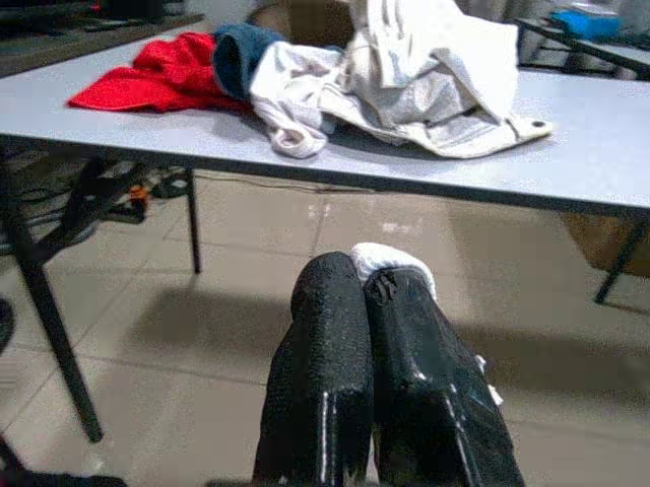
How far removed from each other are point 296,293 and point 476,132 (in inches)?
18.67

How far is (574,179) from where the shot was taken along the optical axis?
465 millimetres

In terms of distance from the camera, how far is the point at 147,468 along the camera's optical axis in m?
0.826

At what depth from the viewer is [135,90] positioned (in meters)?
0.539

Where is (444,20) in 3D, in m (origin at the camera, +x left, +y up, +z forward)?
(-0.134, 0.265, 0.480)

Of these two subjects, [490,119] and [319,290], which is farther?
[490,119]

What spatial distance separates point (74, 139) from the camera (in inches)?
17.60

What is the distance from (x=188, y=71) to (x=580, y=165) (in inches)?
20.48

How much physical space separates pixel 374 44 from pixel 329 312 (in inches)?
18.67

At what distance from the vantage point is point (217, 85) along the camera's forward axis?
1.770 feet

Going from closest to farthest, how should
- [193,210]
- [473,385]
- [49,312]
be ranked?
[473,385] → [49,312] → [193,210]

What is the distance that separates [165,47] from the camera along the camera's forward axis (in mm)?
626

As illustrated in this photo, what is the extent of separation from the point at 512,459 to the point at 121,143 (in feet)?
1.582

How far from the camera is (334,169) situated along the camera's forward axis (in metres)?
0.431

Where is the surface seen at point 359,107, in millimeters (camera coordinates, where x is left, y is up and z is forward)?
(-34, 162, 477)

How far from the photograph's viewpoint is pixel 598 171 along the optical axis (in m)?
0.487

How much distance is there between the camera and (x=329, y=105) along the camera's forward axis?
0.473 meters

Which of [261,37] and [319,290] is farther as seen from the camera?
[261,37]

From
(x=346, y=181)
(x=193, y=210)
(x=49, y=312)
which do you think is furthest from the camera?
(x=193, y=210)

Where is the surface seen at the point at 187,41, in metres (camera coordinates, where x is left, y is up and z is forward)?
(0.215, 0.312, 0.620)

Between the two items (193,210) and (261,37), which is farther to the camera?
(193,210)

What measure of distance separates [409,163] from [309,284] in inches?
15.61

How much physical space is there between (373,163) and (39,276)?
56.6cm
